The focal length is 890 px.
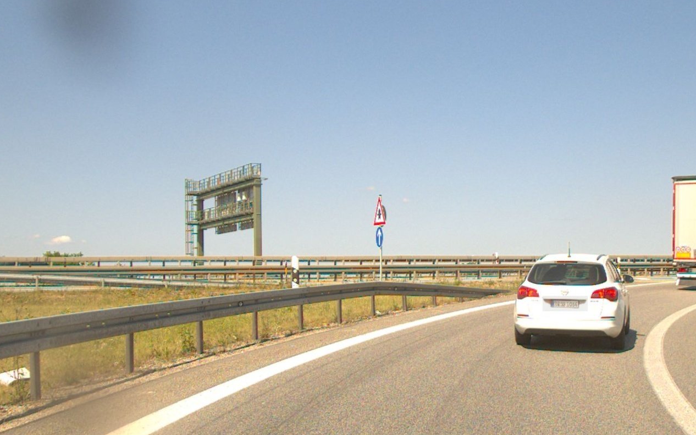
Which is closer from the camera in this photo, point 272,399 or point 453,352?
point 272,399

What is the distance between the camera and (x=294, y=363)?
11189 mm

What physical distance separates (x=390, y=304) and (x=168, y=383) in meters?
13.3

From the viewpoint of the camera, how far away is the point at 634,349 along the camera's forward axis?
13.5 m

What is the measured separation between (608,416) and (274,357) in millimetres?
4922

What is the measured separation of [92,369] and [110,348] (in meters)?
2.31

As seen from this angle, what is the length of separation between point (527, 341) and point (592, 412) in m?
5.47

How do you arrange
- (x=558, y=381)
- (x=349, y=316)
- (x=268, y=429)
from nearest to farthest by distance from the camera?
(x=268, y=429), (x=558, y=381), (x=349, y=316)

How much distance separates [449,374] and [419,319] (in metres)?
7.49

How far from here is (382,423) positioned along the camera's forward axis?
764 centimetres

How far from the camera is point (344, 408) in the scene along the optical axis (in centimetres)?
824

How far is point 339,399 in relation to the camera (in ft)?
28.8

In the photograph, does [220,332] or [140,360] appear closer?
[140,360]

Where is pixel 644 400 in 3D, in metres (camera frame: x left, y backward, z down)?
(-3.07, -8.95, 1.80)

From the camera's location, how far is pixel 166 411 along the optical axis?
7.79 meters

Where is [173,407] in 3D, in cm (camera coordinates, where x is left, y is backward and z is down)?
(156, -803, 163)

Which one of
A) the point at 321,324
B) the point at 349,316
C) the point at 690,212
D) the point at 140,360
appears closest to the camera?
the point at 140,360

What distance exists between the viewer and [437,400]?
9.02 meters

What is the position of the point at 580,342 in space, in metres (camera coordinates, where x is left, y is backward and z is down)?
(-3.85, -14.39, 1.96)

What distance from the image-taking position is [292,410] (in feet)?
26.4

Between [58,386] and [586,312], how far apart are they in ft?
24.6

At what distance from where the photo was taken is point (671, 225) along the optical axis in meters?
31.8

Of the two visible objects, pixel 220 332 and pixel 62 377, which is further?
pixel 220 332
